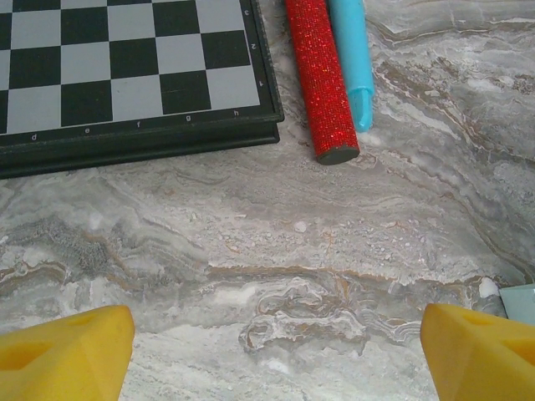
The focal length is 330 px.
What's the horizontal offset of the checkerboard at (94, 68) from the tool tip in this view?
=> 0.155 metres to the left.
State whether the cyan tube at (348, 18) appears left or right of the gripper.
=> Right.
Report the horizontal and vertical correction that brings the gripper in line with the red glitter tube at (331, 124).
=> 0.049 metres to the right; 0.008 metres up.
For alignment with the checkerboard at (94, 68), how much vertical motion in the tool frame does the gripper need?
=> 0.054 metres up.
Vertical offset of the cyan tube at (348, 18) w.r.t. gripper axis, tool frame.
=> 0.096 metres up.
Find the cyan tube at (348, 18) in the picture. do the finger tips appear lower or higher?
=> Lower.
